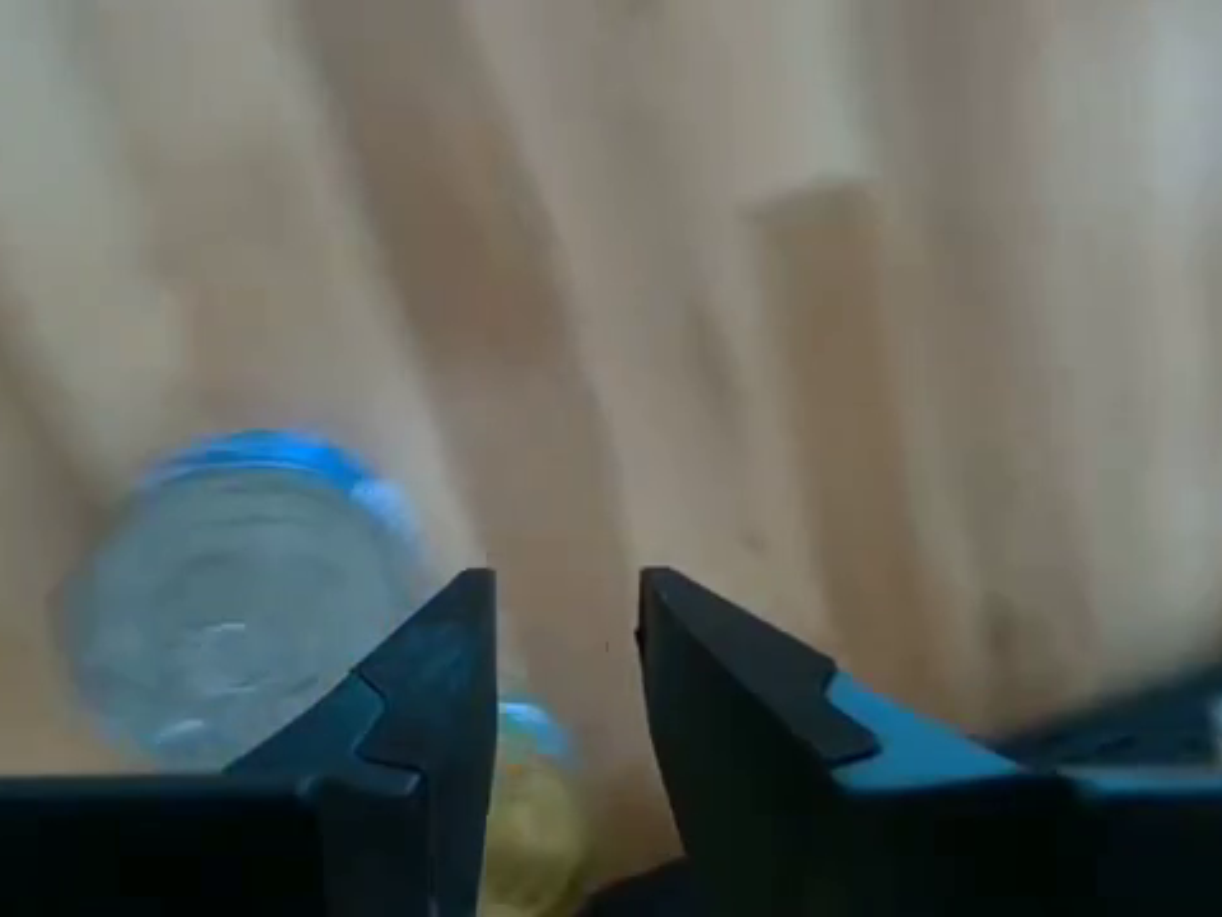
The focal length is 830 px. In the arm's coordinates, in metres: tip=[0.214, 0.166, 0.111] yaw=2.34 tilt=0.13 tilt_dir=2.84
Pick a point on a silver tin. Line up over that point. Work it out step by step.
Silver tin: at (235, 599)
Going straight down, the gripper lands at: (494, 396)
Gap right in the picture ≈ -0.065 m
Gap up in the picture ≈ -0.040 m
Picture right, in the arm's axes = (cos(yaw), sin(yaw)) = (cos(2.34), sin(2.34)) = (-0.696, 0.718)
Picture up, in the arm's axes = (-sin(yaw), cos(yaw)) = (-0.718, -0.696)
Move = gap right × picture right + gap up × picture up = -0.065 × (-0.696, 0.718) + (-0.040) × (-0.718, -0.696) = (0.074, -0.019) m
Target = tip + move = (0.214, 0.166) + (0.074, -0.019) = (0.288, 0.147) m
Length of the move = √(0.074² + (-0.019)²) = 0.076 m
Lined up before the move (within 0.02 m)? 0.076 ≥ 0.02, so no
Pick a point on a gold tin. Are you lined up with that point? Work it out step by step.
Gold tin: at (528, 796)
Going straight down, the gripper lands at: (494, 396)
Gap right in the picture ≈ 0.007 m
Gap up in the picture ≈ -0.109 m
Picture right, in the arm's axes = (cos(yaw), sin(yaw)) = (cos(2.34), sin(2.34)) = (-0.696, 0.718)
Picture up, in the arm's axes = (-sin(yaw), cos(yaw)) = (-0.718, -0.696)
Move = gap right × picture right + gap up × picture up = 0.007 × (-0.696, 0.718) + (-0.109) × (-0.718, -0.696) = (0.073, 0.081) m
Target = tip + move = (0.214, 0.166) + (0.073, 0.081) = (0.287, 0.247) m
Length of the move = √(0.073² + 0.081²) = 0.109 m
Lined up (within 0.02 m)? 0.109 ≥ 0.02, so no
